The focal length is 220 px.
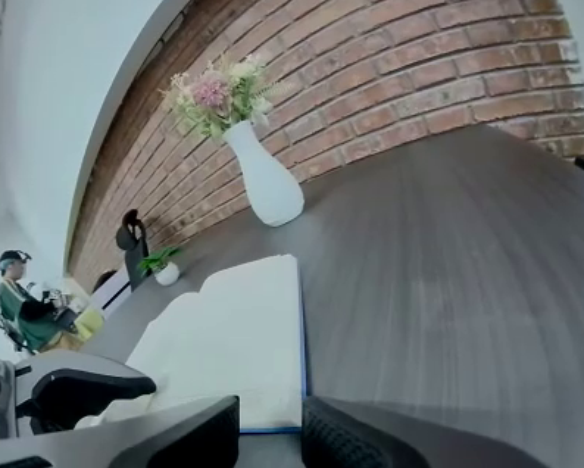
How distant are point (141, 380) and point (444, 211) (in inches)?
12.86

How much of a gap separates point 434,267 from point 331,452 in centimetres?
15.3

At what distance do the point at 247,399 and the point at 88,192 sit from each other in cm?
177.7

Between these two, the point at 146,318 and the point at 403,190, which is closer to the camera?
the point at 403,190

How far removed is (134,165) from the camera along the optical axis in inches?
37.39

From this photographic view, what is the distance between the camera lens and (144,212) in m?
1.105

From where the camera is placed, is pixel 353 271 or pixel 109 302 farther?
pixel 109 302

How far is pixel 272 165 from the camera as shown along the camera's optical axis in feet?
1.367

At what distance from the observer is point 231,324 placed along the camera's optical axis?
0.188 m

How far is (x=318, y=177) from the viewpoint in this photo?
0.691 m

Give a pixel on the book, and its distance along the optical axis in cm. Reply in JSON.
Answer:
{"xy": [233, 334], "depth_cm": 16.9}

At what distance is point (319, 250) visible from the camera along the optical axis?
10.85 inches

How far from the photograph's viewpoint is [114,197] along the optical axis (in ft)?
3.738

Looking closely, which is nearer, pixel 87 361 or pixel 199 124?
pixel 87 361

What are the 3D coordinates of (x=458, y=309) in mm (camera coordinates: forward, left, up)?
(119, -107, -42)

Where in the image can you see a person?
(31,312)

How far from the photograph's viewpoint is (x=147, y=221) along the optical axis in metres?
1.134

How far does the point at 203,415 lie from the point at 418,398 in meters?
0.103

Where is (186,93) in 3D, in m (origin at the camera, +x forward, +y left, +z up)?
(0.322, 0.161, 0.233)
